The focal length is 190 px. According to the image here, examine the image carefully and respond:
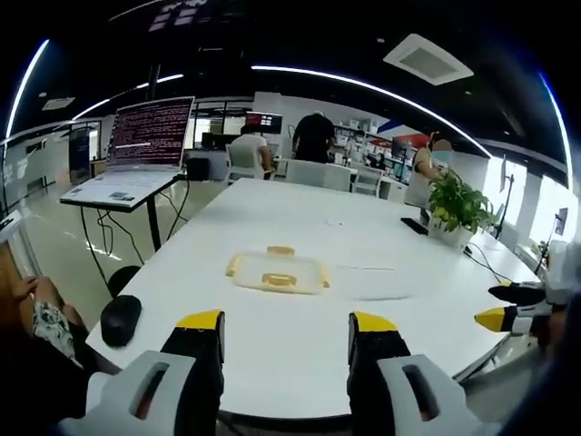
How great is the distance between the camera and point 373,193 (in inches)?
125.09

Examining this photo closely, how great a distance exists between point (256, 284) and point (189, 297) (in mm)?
126

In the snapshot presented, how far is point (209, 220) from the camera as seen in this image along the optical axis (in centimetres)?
56.7

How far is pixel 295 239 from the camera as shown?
0.532 meters

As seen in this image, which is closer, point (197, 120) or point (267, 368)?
point (267, 368)

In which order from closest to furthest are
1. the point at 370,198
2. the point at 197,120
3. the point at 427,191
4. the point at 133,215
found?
the point at 370,198
the point at 427,191
the point at 133,215
the point at 197,120

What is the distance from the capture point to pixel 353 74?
3.007 meters

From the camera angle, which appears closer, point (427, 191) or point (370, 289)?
point (370, 289)

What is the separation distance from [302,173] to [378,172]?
7.923 feet

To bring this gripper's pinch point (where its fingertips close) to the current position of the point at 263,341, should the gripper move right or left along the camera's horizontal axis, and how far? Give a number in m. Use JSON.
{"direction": "left", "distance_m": 0.030}

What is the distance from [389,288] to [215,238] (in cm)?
44.2

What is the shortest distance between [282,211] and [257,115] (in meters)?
3.014

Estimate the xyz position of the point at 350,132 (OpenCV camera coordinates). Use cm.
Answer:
(184.9, -270.1, 487.9)

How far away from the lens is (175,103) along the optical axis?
436mm

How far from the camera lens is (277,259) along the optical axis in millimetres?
421

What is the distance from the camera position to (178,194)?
9.961 feet

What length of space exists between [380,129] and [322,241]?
5.877m

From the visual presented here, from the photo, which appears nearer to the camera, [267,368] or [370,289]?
[267,368]

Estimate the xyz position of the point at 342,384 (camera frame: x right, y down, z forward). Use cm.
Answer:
(7.2, 20.4, 17.6)

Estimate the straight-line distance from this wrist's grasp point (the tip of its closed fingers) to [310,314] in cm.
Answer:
19.8

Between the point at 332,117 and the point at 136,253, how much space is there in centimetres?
557.7

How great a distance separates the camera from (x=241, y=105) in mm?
4576

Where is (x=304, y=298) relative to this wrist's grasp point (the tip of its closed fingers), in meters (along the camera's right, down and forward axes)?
(0.034, 0.081, 0.204)

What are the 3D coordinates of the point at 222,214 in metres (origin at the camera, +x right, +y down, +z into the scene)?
(-0.215, -0.036, 0.620)

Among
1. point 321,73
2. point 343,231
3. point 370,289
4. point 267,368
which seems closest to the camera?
point 267,368

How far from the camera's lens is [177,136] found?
0.457 m

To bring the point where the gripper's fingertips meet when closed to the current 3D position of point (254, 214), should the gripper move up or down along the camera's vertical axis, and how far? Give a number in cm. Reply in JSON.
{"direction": "up", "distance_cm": 8.7}
